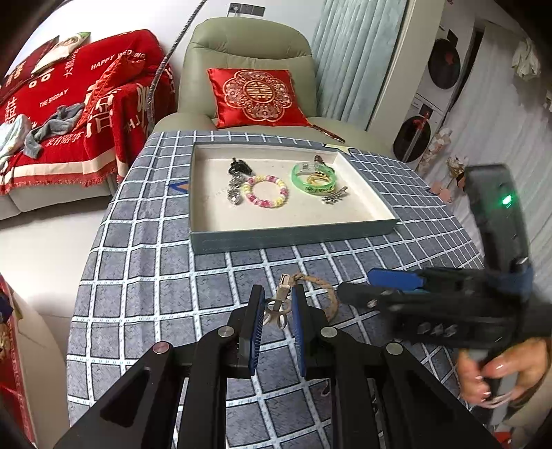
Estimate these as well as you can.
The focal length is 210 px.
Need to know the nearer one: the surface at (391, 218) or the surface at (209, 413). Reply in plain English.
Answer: Looking at the surface at (391, 218) and the surface at (209, 413), what sits nearer the lens is the surface at (209, 413).
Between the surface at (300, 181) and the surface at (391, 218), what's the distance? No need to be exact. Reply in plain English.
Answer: As the crow flies, the surface at (300, 181) to the surface at (391, 218) is 16 centimeters.
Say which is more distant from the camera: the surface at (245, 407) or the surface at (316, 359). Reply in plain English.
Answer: As for the surface at (245, 407) and the surface at (316, 359), the farther away is the surface at (245, 407).
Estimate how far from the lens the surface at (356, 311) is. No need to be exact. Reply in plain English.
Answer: From the lens, the surface at (356, 311) is about 21 centimeters away.
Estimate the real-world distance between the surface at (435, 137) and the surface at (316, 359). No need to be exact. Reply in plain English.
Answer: The estimated distance from the surface at (316, 359) to the surface at (435, 137) is 232 centimeters.
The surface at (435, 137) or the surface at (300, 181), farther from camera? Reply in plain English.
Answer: For the surface at (435, 137) versus the surface at (300, 181), the deeper object is the surface at (435, 137).
